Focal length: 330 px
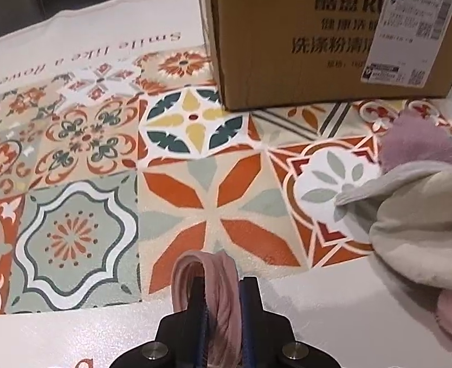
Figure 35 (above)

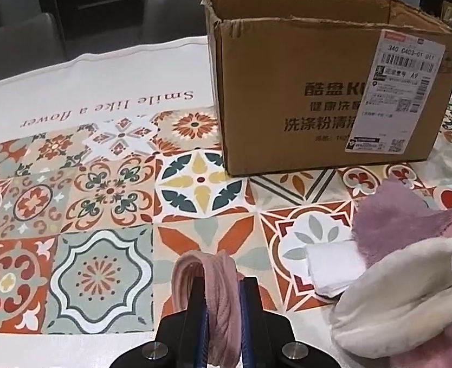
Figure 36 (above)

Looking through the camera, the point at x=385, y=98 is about 27 cm away.
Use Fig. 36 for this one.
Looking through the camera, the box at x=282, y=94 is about 26 cm away.
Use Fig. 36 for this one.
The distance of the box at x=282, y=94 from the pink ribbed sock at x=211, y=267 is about 18 cm.
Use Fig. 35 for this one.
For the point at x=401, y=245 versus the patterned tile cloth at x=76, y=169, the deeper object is the patterned tile cloth at x=76, y=169.
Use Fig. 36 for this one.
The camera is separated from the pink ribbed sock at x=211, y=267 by 12 cm.
